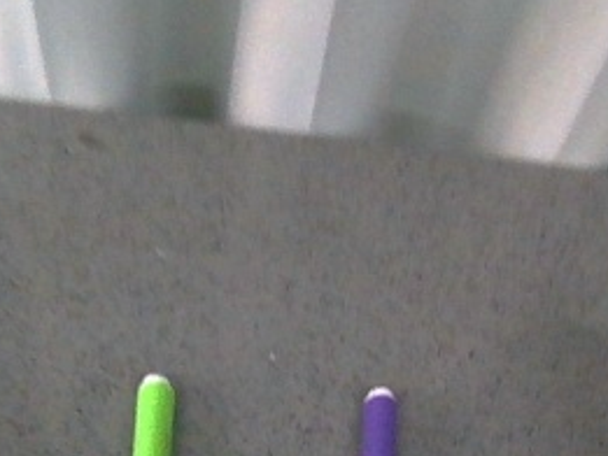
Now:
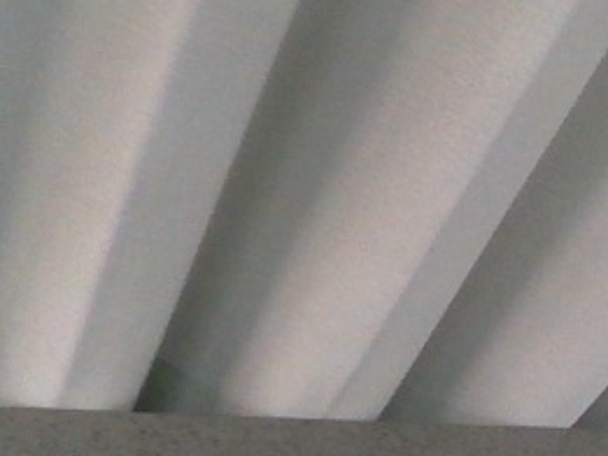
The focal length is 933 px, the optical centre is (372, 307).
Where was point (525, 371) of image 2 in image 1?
out of view
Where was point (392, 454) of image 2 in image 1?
out of view
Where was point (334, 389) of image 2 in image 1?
out of view
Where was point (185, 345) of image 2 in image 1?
out of view
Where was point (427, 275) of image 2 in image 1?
out of view
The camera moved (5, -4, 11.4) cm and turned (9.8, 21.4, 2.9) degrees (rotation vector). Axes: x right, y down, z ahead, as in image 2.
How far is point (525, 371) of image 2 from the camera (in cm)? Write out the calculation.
Same point in image 1: out of view, so can't triangulate
Estimated depth ≈ 61.1 cm
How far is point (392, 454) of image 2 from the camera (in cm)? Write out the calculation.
Same point in image 1: out of view, so can't triangulate
Estimated depth ≈ 56.2 cm
